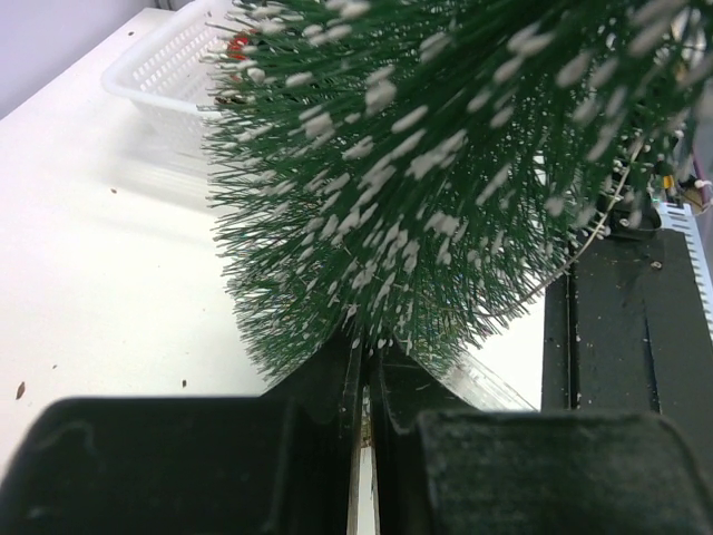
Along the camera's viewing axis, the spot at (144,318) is 39.4 centimetres out.
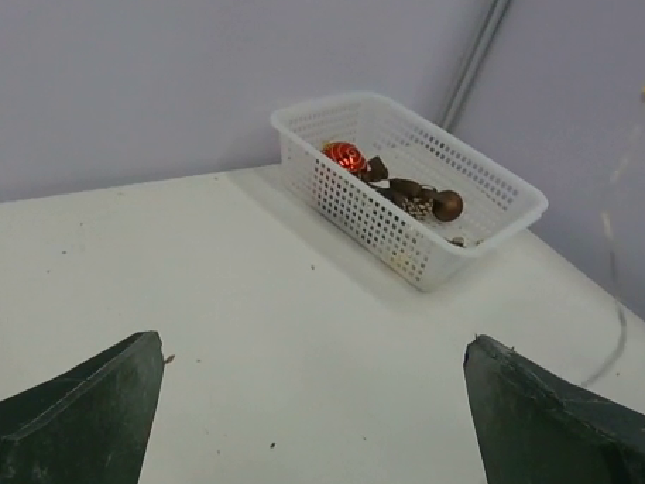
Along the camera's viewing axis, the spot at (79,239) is 62.6 centimetres out.
